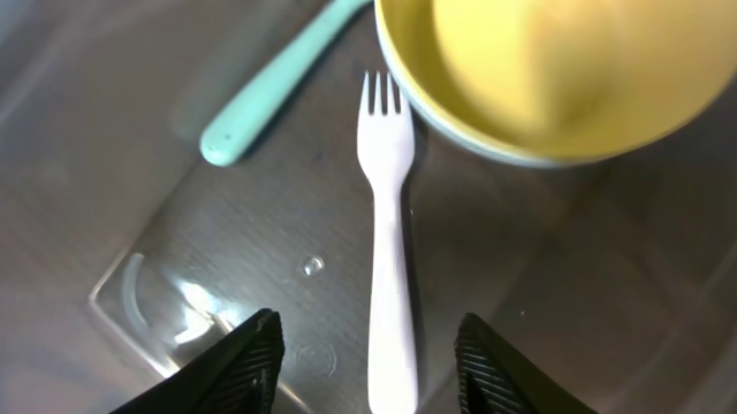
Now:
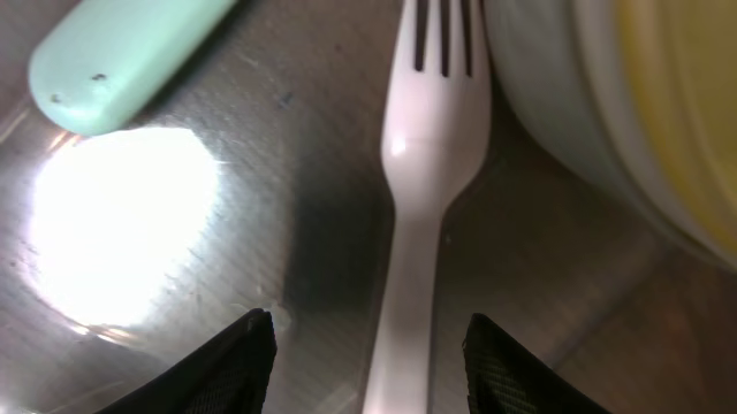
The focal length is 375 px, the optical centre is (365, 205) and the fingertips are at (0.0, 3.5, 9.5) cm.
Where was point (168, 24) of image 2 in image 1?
[255, 114]
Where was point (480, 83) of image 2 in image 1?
[405, 115]
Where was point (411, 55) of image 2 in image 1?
[369, 113]
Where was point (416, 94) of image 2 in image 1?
[371, 127]
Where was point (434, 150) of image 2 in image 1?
[385, 150]
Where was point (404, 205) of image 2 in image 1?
[375, 184]
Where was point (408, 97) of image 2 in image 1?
[367, 129]
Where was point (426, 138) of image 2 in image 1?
[380, 145]
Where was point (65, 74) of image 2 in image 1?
[214, 136]
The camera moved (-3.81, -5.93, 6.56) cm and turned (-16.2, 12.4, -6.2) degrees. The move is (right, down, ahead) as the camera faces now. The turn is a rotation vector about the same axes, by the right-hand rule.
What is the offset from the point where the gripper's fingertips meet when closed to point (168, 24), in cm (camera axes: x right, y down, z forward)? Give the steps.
Same point in image 1: (255, 114)
Lens distortion: small
With the camera's turn undone = (255, 114) rotated by (16.2, -12.4, 6.2) degrees = (157, -47)
Parallax in y = -47 - 24 = -71 px
Pixels from centre = -47 - 205 = -252 px
Depth = (focal length * move down - pixels from centre * move ahead) / parallax = (375 * (-5.93) - (-252) * 6.56) / (-71) = (-2223.75 - (-1653.12)) / (-71) = -570.63 / (-71) = 8.0 cm
Right of the camera = (x - centre x) * depth / focal length = (168 - 365) * 8.0 / 375 = -4.2 cm
Down from the camera = (y - centre y) * depth / focal length = (24 - 205) * 8.0 / 375 = -3.9 cm
From the fingertips = (right, down, depth) - fingertips = (-4.2, -3.9, 8.0) - (0.0, 3.5, 9.5) = (-4.2, -7.4, -1.5) cm
Between the fingers? no
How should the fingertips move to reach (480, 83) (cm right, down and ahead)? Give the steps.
Same point in image 1: (405, 115)
Lens distortion: small
With the camera's turn undone = (405, 115) rotated by (16.2, -12.4, 6.2) degrees = (340, -8)
Parallax in x = 340 - 480 = -140 px
Pixels from centre = 340 - 365 = -25 px
Depth = (focal length * move right - pixels from centre * move ahead) / parallax = (375 * (-3.81) - (-25) * 6.56) / (-140) = (-1428.75 - (-164)) / (-140) = -1264.75 / (-140) = 9.0 cm
Right of the camera = (x - centre x) * depth / focal length = (480 - 365) * 9.0 / 375 = 2.8 cm
Down from the camera = (y - centre y) * depth / focal length = (83 - 205) * 9.0 / 375 = -2.9 cm
From the fingertips = (right, down, depth) - fingertips = (2.8, -2.9, 9.0) - (0.0, 3.5, 9.5) = (2.8, -6.4, -0.5) cm
Between the fingers? no
